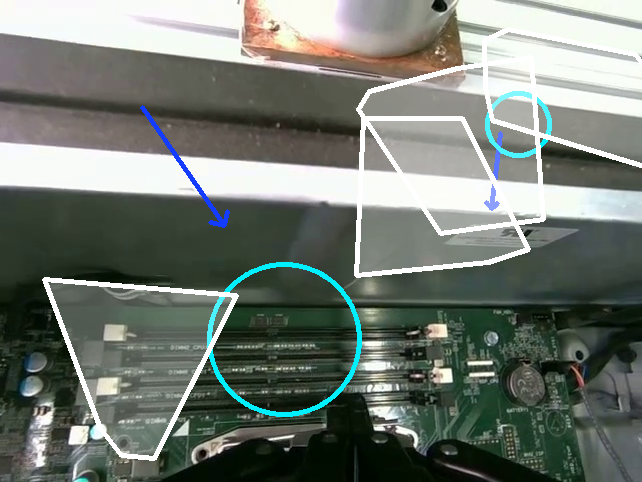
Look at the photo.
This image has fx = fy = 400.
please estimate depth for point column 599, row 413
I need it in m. 0.231
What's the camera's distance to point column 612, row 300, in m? 0.214
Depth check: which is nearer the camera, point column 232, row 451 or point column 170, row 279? point column 232, row 451
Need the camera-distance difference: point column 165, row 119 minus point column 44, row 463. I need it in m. -0.107
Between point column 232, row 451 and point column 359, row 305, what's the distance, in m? 0.107
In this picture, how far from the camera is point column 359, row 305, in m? 0.196
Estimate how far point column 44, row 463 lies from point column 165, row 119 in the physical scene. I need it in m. 0.173
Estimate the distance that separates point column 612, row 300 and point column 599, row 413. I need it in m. 0.071
